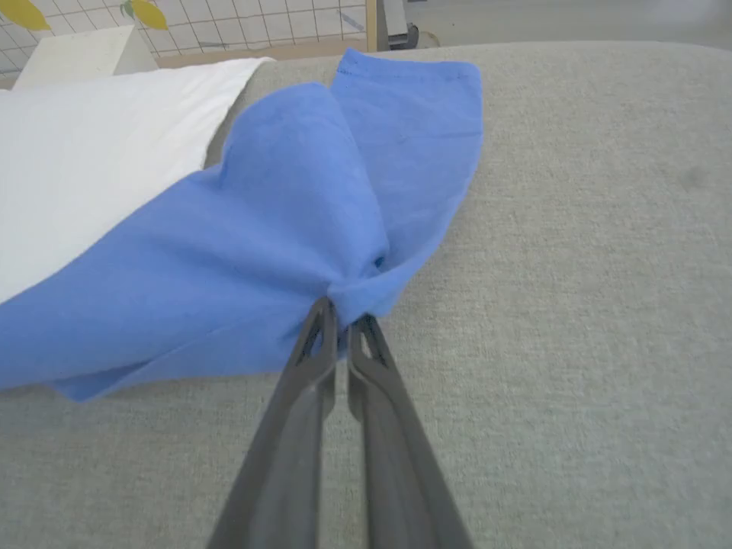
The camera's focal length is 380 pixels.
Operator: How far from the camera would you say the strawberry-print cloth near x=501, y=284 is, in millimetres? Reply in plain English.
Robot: I can't tell, because I don't see any strawberry-print cloth.
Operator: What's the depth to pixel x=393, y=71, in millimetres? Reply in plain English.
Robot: It's 265 mm away.
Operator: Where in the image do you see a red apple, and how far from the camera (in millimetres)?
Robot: I can't tell, because I don't see any red apple.
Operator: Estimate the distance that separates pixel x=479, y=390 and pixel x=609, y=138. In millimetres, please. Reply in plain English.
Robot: approx 176 mm
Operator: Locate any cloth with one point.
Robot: x=266, y=252
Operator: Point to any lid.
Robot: I don't see any lid in this image.
